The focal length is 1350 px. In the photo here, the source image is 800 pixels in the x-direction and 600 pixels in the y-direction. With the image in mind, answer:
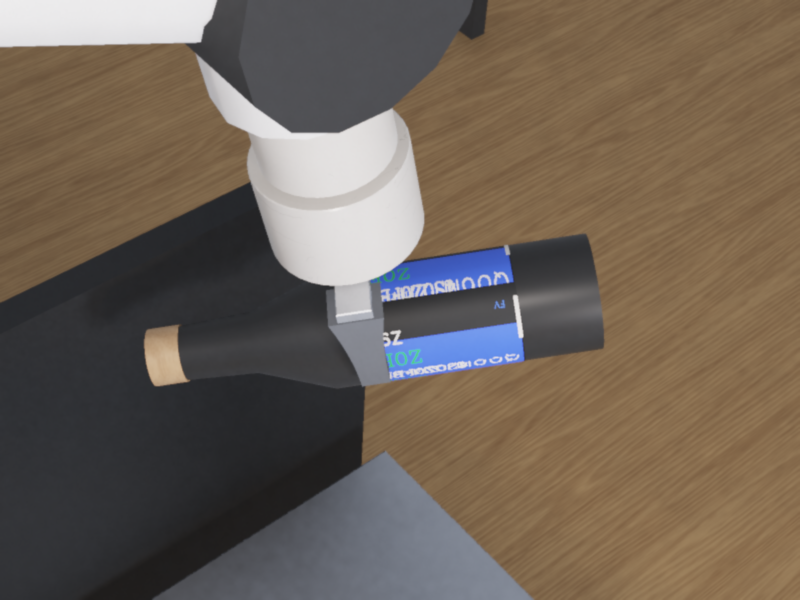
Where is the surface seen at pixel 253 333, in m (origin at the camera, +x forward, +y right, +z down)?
(0.685, -0.074, 0.017)

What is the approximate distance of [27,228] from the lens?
2028 millimetres

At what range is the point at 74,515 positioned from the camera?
2.765 feet

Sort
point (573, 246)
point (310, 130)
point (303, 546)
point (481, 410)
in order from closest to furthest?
point (310, 130) < point (573, 246) < point (303, 546) < point (481, 410)

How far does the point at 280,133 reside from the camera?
537mm

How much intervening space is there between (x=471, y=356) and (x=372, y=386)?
3.866ft

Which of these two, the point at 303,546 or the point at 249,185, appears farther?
the point at 303,546

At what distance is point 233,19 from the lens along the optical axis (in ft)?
1.479

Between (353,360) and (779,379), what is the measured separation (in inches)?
53.82

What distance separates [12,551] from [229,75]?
1.486 ft

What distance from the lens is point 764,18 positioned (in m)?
2.507

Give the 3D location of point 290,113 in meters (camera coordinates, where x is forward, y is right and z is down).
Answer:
(0.488, -0.040, -0.067)

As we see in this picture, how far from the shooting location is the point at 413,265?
68.3 centimetres

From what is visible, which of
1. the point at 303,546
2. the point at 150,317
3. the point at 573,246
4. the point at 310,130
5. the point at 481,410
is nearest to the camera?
the point at 310,130

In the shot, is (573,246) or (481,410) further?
(481,410)

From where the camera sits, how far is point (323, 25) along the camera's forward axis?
47.1cm

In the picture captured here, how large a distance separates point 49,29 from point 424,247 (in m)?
1.626

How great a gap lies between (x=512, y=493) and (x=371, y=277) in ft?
3.812

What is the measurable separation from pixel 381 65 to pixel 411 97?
5.927 feet

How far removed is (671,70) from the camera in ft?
7.814

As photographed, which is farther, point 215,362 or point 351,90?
point 215,362

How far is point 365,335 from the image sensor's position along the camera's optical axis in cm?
62.4

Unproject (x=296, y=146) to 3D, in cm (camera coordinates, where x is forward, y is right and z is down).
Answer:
(55.6, -4.3, -6.3)
